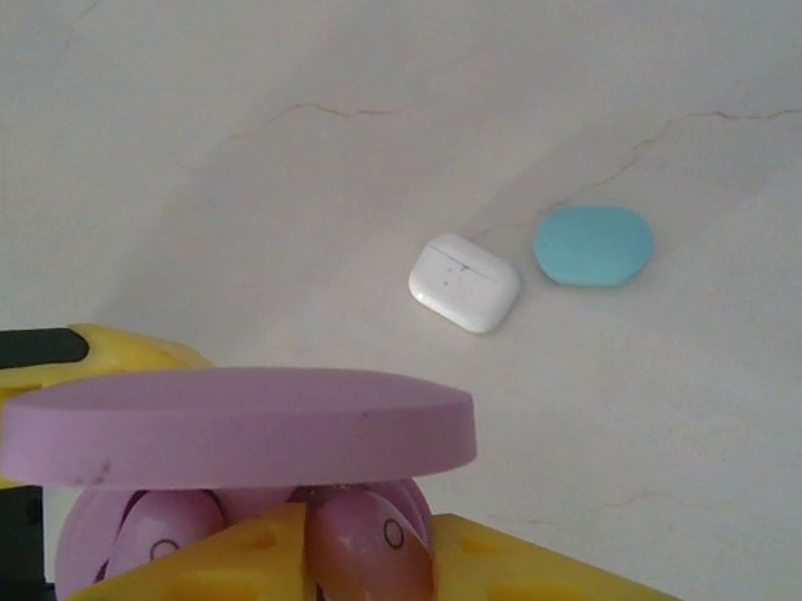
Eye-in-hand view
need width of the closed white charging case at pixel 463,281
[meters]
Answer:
0.059 m
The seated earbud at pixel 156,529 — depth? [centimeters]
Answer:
8.4 cm
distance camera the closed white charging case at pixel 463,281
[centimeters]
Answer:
33.6 cm
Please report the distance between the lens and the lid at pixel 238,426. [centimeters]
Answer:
6.1 cm
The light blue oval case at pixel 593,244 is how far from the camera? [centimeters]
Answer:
31.6 cm
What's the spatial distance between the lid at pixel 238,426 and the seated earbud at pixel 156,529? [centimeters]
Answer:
3.4 cm
